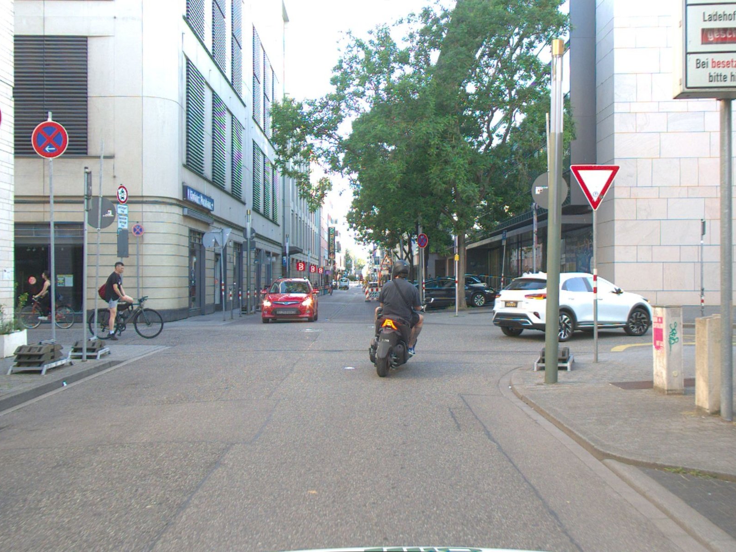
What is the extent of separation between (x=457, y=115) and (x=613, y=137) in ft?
24.8

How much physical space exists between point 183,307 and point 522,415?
21743mm

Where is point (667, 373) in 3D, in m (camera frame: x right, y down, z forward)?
(3.69, 1.15, 9.07)

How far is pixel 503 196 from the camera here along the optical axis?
33767 mm

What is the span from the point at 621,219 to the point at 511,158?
542 centimetres

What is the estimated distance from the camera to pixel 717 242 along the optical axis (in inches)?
1185

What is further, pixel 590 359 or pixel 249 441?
pixel 590 359

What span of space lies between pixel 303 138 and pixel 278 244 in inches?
1224

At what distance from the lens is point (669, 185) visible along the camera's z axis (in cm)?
3025

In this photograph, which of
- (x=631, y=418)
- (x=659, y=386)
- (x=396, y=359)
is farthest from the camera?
(x=396, y=359)

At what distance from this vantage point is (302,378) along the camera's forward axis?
1083 cm

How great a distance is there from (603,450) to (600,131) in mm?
28273

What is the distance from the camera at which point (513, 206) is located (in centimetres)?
3262

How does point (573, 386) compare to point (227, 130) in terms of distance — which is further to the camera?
point (227, 130)

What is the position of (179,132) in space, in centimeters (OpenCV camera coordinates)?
(-698, -506, 2770)

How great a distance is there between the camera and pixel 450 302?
32600 millimetres

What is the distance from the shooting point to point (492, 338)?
1741 cm

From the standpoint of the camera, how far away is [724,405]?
7.45 metres

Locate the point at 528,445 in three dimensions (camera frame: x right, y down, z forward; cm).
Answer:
(148, 149, 681)

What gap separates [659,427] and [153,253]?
73.3 feet

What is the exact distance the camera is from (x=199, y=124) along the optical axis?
31.1 meters

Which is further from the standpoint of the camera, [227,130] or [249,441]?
[227,130]

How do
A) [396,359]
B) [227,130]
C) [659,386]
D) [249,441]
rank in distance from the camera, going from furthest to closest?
[227,130], [396,359], [659,386], [249,441]
